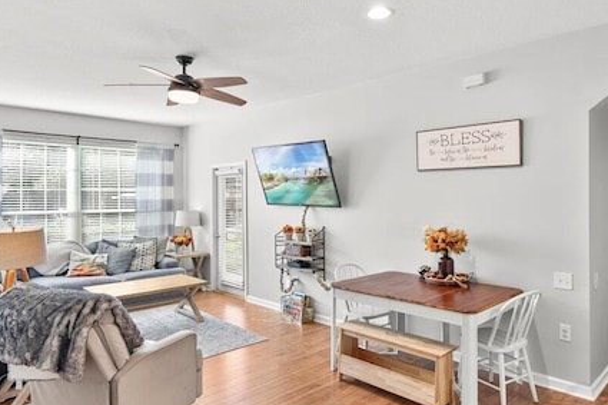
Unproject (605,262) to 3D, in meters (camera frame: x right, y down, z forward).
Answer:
(2.34, 0.46, 3.35)

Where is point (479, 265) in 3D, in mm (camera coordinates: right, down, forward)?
(1462, 521, 3659)

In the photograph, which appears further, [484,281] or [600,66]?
[484,281]

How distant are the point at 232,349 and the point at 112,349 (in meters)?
1.89

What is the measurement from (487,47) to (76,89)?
4147mm

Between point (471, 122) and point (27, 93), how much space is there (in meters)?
4.73

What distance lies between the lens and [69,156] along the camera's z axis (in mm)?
6542

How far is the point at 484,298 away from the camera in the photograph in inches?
123

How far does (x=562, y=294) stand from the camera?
320cm

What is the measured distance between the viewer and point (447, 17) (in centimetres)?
292

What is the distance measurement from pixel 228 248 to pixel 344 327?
3.70 meters

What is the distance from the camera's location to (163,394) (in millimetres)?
2876

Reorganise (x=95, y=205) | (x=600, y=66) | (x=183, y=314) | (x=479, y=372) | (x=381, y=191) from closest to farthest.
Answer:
(x=600, y=66)
(x=479, y=372)
(x=381, y=191)
(x=183, y=314)
(x=95, y=205)

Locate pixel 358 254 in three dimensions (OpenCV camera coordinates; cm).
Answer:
(58, 54, 474)

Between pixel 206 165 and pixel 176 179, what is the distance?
84 centimetres

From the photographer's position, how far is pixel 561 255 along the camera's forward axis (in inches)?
126

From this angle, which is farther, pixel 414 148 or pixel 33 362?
pixel 414 148

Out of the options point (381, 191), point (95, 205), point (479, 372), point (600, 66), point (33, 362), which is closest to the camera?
point (33, 362)

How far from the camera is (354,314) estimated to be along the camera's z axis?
4286 mm

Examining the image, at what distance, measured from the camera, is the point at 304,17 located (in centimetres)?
297

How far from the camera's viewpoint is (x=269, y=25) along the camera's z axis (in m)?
3.10

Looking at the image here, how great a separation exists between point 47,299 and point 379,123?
3158 millimetres

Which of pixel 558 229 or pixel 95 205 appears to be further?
pixel 95 205
